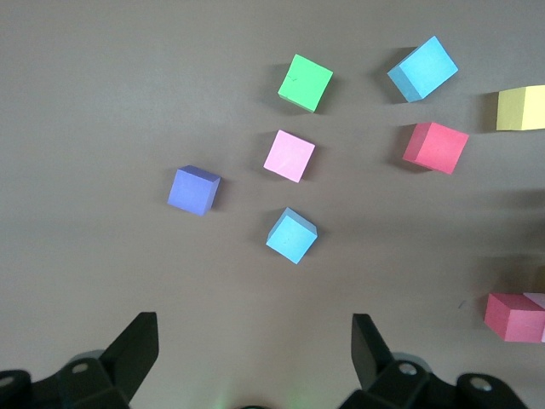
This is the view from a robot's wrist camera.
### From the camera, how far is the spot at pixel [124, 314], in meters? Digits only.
0.645

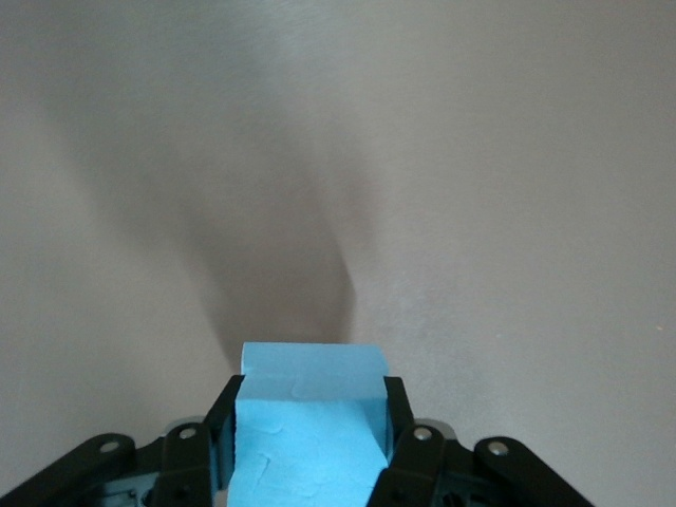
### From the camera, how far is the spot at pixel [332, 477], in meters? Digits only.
0.131

